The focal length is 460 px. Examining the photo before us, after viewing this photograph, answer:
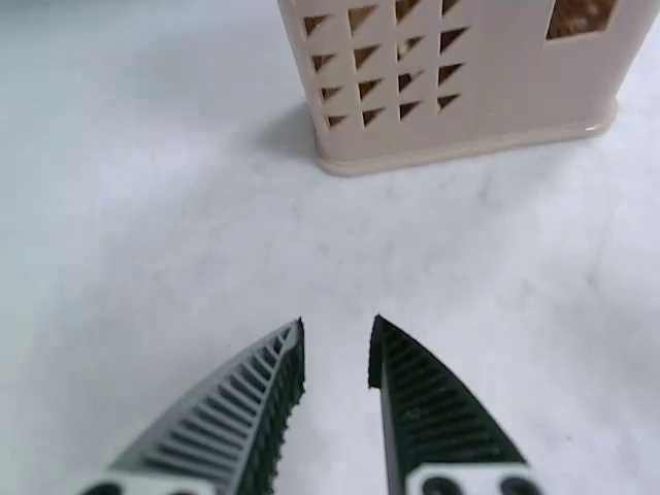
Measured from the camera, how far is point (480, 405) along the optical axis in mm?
95

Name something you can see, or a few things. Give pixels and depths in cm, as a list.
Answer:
- beige basket (495,93): 18.7 cm
- white tabletop (135,206): 23.6 cm

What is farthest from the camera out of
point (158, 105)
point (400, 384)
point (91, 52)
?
point (91, 52)

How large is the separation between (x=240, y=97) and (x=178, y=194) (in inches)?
2.69

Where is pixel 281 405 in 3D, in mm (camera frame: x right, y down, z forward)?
(-11, 35, 106)

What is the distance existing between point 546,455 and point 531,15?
0.148m

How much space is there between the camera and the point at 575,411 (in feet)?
0.513

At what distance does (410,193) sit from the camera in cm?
20.9

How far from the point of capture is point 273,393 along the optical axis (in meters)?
0.104

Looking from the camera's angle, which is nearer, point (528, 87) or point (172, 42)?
point (528, 87)

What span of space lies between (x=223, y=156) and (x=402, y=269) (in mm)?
114

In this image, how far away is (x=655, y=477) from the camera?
5.64 inches

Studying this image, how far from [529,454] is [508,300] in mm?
54

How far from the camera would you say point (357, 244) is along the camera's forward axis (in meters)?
0.202

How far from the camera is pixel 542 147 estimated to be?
207 mm

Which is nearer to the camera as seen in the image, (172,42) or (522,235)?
(522,235)

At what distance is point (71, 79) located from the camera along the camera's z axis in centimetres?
29.8

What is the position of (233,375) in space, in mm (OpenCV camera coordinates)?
(-21, 28, 103)
